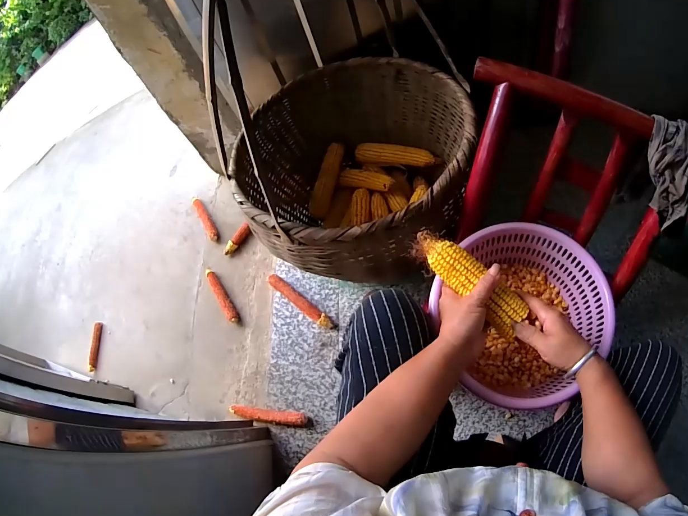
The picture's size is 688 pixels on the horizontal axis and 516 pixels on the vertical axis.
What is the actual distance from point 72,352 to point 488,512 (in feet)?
5.138

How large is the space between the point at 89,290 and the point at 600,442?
168.5 centimetres

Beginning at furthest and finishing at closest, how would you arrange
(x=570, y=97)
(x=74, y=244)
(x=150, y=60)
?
(x=74, y=244)
(x=150, y=60)
(x=570, y=97)

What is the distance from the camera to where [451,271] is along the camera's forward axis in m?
0.421

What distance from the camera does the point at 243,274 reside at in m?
1.022

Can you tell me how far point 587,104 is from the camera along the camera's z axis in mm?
342

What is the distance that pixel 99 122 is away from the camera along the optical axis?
1.893m

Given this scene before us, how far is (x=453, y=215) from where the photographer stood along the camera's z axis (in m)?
0.560

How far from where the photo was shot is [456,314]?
384mm

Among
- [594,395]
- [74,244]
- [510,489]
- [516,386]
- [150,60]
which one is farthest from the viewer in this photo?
[74,244]

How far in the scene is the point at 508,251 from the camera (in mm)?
539

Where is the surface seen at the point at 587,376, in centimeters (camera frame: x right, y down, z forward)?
(27.0, 14.1, 30.4)

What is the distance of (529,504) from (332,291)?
2.522 ft

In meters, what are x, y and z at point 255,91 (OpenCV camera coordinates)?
(-0.237, -0.421, 0.799)

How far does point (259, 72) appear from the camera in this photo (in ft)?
2.470

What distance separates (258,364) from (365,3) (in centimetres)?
94.0

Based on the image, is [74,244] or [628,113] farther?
[74,244]

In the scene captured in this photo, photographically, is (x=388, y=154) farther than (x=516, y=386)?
Yes

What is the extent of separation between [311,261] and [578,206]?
1.493 feet

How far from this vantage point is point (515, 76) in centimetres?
37.9

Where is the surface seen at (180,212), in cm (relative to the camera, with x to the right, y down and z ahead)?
(-62.6, -16.2, 120.8)

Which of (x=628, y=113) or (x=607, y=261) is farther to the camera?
(x=607, y=261)

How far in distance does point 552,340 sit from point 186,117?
1.112 metres
